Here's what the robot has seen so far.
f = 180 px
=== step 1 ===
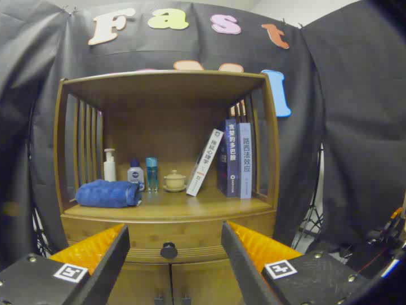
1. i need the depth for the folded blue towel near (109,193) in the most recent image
425 millimeters
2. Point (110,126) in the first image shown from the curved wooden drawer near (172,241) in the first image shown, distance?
577 millimeters
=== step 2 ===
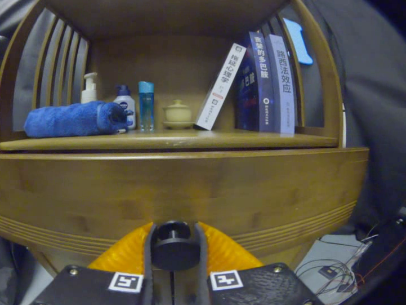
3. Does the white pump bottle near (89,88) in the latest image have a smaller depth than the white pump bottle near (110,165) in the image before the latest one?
yes
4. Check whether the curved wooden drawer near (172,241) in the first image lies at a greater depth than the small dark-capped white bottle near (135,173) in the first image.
no
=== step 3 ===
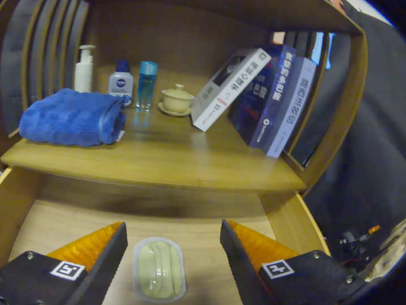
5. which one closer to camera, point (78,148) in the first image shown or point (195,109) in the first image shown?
point (78,148) in the first image shown
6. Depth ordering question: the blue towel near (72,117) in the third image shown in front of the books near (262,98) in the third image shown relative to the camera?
yes
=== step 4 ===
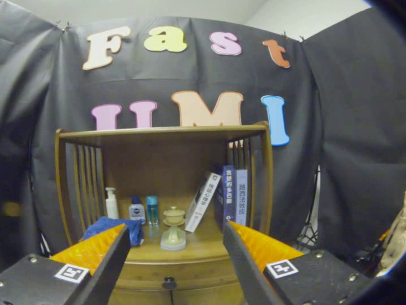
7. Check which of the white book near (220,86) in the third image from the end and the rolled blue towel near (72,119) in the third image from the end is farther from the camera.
the white book
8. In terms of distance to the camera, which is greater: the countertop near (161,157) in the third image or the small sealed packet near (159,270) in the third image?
the countertop
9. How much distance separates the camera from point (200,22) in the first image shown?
819 millimeters
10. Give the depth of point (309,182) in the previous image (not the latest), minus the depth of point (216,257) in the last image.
-103 millimeters
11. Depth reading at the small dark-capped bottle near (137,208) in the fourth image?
649 millimeters
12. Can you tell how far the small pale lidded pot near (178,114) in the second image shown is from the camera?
443 millimeters
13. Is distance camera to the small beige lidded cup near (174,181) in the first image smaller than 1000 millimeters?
yes
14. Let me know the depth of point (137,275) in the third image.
189 millimeters
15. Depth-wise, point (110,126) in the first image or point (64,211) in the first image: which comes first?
point (64,211) in the first image
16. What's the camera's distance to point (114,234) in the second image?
147 millimeters
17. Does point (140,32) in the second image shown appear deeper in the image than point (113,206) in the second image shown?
yes
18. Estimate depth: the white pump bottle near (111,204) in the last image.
613 millimeters
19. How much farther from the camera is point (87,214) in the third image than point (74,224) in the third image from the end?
113 millimeters
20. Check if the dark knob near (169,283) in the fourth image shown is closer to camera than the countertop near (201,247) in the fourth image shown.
yes
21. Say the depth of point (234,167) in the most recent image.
581 millimeters
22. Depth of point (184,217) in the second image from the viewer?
157 millimeters
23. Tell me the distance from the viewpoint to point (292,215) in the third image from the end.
185 millimeters
